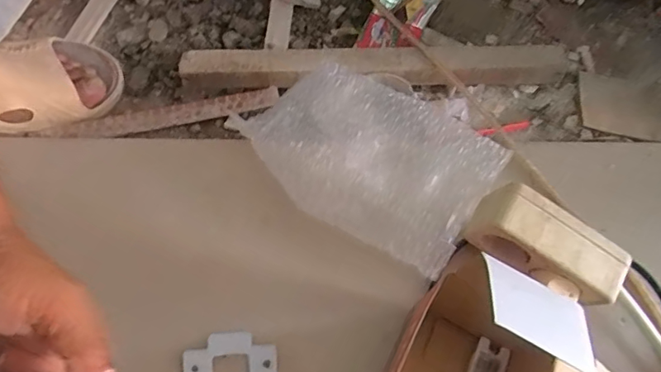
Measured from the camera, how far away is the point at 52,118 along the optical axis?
49.5cm

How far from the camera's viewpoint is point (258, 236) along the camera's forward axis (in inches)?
17.44

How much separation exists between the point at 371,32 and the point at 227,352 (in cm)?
38.0

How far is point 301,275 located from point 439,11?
35.4 centimetres

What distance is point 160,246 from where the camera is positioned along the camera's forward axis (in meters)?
0.452

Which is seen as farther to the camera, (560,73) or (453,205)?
(560,73)

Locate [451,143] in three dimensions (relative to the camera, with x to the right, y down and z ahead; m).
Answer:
(0.095, -0.033, 0.396)

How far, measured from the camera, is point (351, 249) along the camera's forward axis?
1.378ft

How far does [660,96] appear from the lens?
51.2 cm

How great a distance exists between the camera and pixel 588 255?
354mm

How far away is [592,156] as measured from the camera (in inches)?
18.22

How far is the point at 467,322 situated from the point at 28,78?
454mm

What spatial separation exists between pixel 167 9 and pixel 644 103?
1.756 ft

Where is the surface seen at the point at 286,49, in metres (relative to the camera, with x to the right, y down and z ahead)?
(-0.048, -0.148, 0.544)

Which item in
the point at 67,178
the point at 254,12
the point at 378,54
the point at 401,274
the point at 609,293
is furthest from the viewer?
the point at 254,12

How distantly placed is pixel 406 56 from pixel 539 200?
0.748 feet

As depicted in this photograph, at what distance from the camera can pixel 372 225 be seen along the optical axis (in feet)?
1.267

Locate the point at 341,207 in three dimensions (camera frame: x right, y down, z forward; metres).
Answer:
(0.009, 0.017, 0.395)

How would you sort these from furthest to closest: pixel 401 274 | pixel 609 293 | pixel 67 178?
pixel 67 178
pixel 401 274
pixel 609 293

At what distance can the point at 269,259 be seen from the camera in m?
0.432

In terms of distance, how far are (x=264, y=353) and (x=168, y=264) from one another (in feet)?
0.415

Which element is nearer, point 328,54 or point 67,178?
point 67,178

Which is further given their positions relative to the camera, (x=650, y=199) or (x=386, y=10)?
(x=386, y=10)
